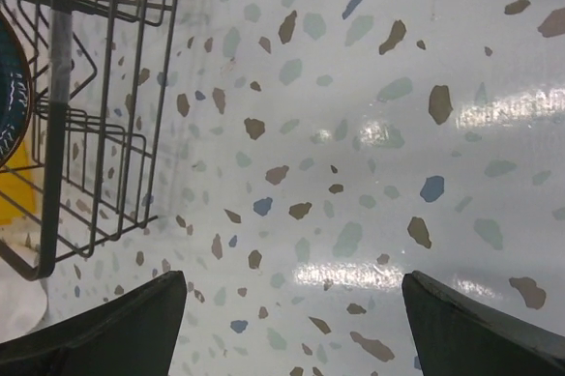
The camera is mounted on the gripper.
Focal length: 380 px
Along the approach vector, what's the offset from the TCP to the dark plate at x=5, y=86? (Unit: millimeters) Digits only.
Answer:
122
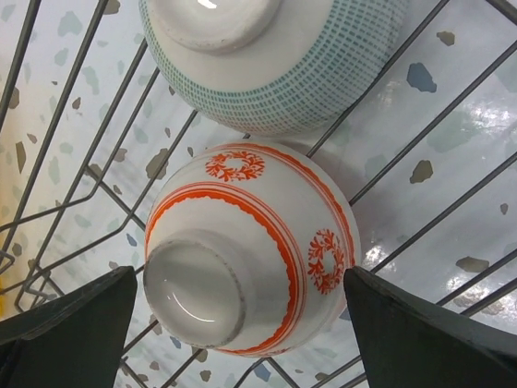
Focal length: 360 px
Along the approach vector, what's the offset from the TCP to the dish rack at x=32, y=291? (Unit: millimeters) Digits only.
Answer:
87
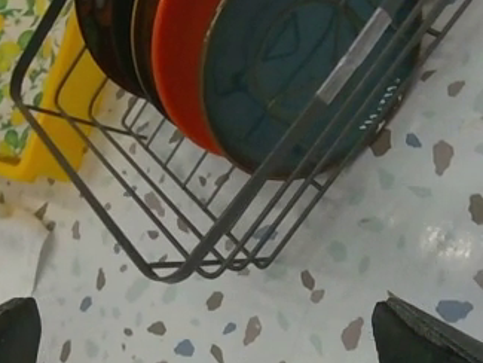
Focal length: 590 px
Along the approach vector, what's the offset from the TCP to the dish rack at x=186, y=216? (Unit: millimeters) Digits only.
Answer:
217
